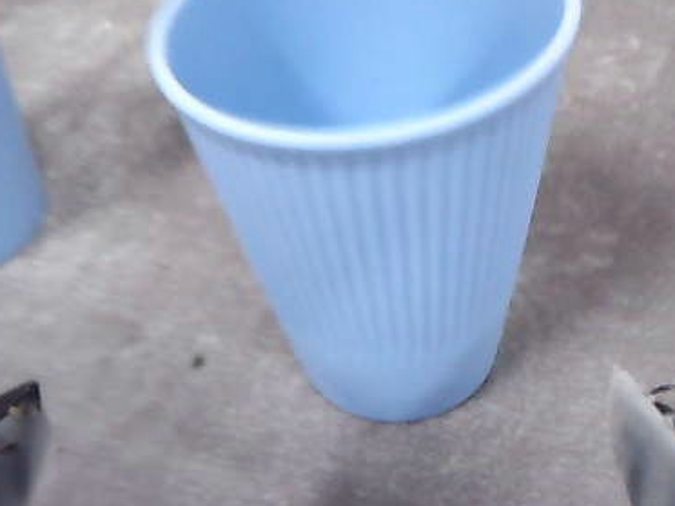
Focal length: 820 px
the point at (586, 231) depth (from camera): 0.253 meters
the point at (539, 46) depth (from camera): 0.167 meters
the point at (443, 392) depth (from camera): 0.206 meters
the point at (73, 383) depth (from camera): 0.237 meters
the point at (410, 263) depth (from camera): 0.160 meters
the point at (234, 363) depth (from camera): 0.235 meters
